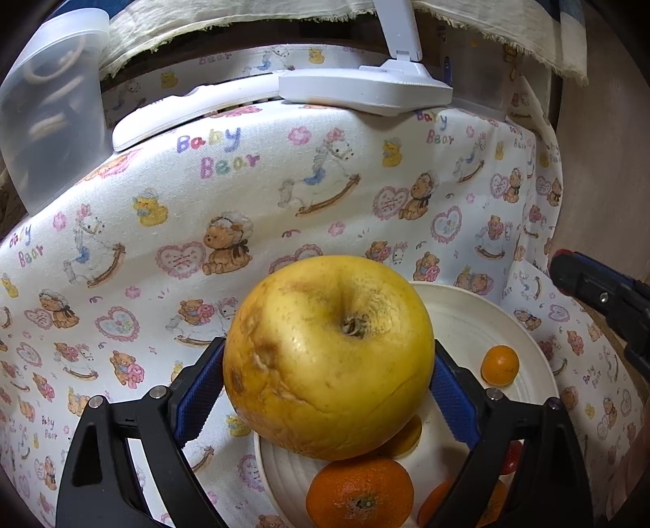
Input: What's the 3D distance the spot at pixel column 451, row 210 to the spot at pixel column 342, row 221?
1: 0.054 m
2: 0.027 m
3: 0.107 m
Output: 3
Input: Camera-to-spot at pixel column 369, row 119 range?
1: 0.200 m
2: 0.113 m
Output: 2
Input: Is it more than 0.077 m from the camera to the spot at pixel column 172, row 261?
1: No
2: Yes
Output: 2
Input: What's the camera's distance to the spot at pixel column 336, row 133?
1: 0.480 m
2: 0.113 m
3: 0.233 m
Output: 2
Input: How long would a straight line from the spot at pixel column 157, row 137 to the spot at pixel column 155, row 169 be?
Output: 0.025 m
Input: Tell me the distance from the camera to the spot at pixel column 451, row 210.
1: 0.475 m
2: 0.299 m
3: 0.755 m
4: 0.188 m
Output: 4
